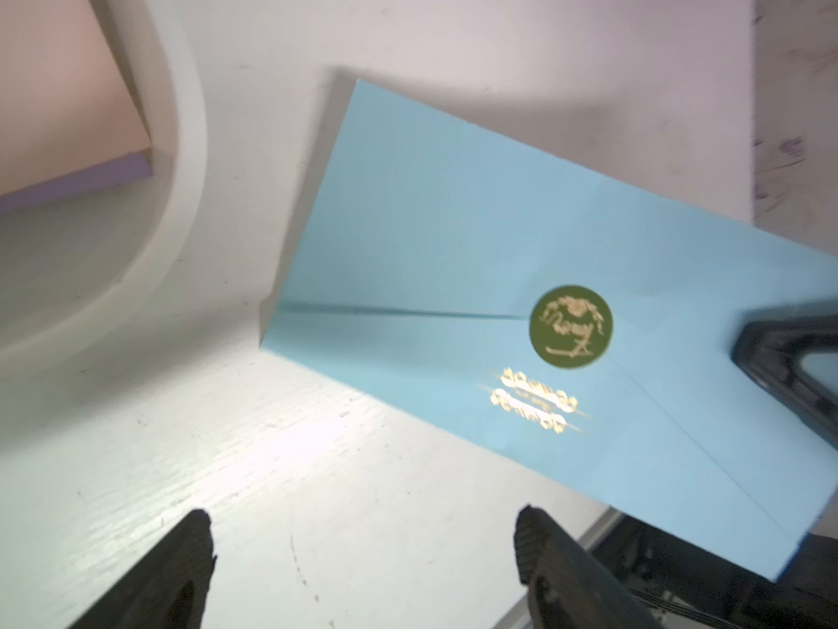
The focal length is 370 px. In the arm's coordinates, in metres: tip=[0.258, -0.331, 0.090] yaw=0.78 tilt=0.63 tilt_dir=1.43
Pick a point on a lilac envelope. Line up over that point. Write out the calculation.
Lilac envelope: pixel (21, 197)
Spot straight below the gripper: (284, 424)
Error right in the picture ≈ -0.079 m
Error up in the picture ≈ 0.082 m
Picture right, in the arm's axes = (cos(yaw), sin(yaw)) = (cos(0.78), sin(0.78)) = (0.711, 0.703)
Picture up, in the arm's axes = (-sin(yaw), cos(yaw)) = (-0.703, 0.711)
Move = error right * picture right + error up * picture up = -0.079 * (0.711, 0.703) + 0.082 * (-0.703, 0.711) = (-0.114, 0.003) m
Goal = tip + move = (0.258, -0.331) + (-0.114, 0.003) = (0.144, -0.328) m
Length of the move = sqrt((-0.114)^2 + 0.003^2) = 0.114 m
Already lined up (within 0.02 m)? 0.114 >= 0.02, so no
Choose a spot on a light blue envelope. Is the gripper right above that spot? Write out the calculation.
Light blue envelope: pixel (479, 219)
Spot straight below the gripper: (284, 424)
Error right in the picture ≈ 0.067 m
Error up in the picture ≈ 0.081 m
Picture right, in the arm's axes = (cos(yaw), sin(yaw)) = (cos(0.78), sin(0.78)) = (0.711, 0.703)
Picture up, in the arm's axes = (-sin(yaw), cos(yaw)) = (-0.703, 0.711)
Move = error right * picture right + error up * picture up = 0.067 * (0.711, 0.703) + 0.081 * (-0.703, 0.711) = (-0.009, 0.105) m
Goal = tip + move = (0.258, -0.331) + (-0.009, 0.105) = (0.249, -0.226) m
Length of the move = sqrt((-0.009)^2 + 0.105^2) = 0.105 m
Lined up (within 0.02 m)? 0.105 >= 0.02, so no
